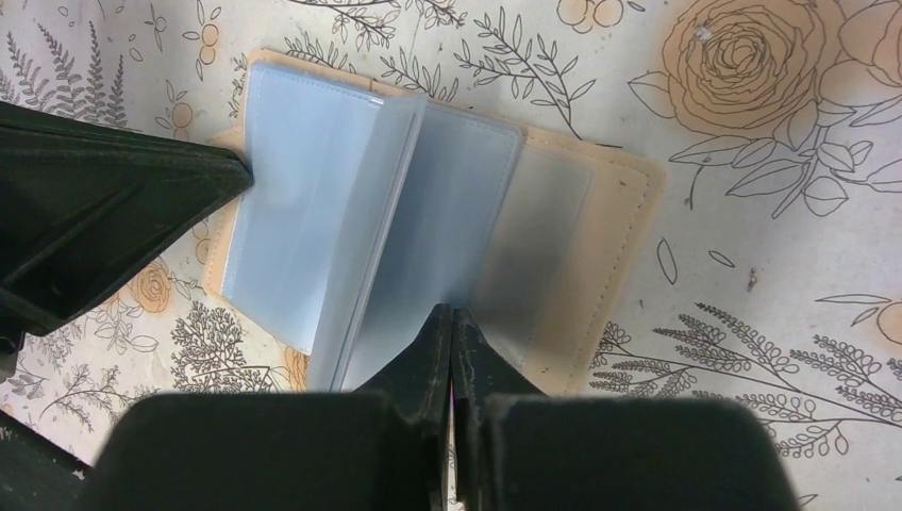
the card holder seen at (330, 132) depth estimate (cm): 17.1
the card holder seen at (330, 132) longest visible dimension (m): 0.103
